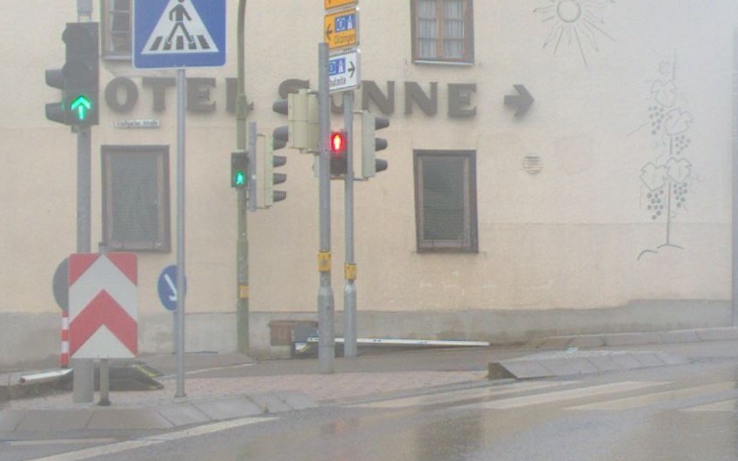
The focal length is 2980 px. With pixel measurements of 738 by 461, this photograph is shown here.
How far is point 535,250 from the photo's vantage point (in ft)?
158

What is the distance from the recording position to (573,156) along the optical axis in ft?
159

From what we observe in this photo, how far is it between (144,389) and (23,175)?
2040cm

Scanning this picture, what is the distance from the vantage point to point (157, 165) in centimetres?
4690

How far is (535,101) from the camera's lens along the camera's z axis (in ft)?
159

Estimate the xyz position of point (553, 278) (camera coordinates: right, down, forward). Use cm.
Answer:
(301, 78, 4838)

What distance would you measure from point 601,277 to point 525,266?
1319 mm

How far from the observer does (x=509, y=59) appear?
48384 mm

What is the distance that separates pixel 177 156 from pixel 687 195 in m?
8.50

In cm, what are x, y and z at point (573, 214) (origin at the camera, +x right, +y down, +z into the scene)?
(333, -26, 4851)

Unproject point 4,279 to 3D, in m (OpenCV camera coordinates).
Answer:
(-5.62, 0.76, 46.15)

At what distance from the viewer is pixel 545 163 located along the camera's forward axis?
48.4m

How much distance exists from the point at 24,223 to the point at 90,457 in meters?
28.5

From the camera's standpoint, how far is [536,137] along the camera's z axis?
4842cm

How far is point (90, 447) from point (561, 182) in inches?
1184

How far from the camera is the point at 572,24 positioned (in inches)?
1915

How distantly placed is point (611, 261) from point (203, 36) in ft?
87.7

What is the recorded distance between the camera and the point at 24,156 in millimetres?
46296
